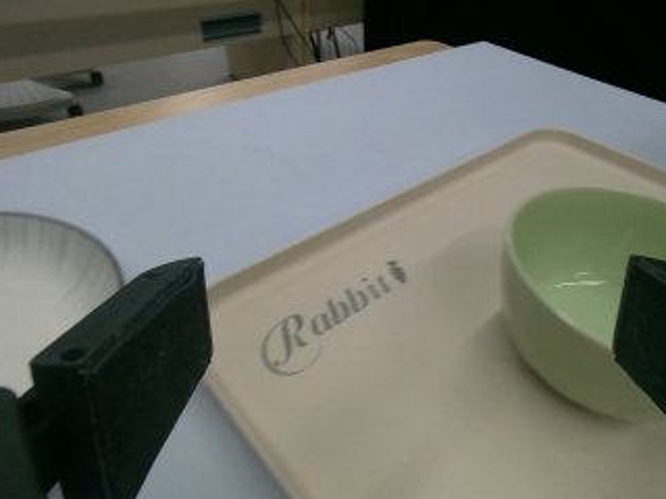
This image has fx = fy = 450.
Operator: how far away is point 660,159 from the camera in this shot
Robot: 392 millimeters
Operator: How far into the scene is point 9,333, counting from the camera?
Robot: 226 millimeters
Operator: What distance is point 538,421 from the camera at?
Robot: 198 millimeters
Operator: Which one is farther, camera-wise: point 196,61 or point 26,352?
Robot: point 196,61
Operator: If you measured straight from point 26,352 to point 440,119 with a ruler, what would you get?
Robot: 377 millimeters
Operator: From this vantage point, how far off is point 440,119?
Robot: 440 millimeters
